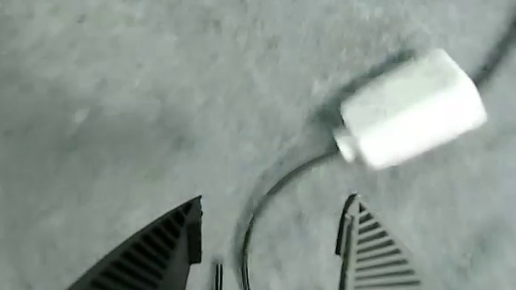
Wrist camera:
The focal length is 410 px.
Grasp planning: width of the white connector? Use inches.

1.5

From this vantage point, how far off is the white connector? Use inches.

7.2

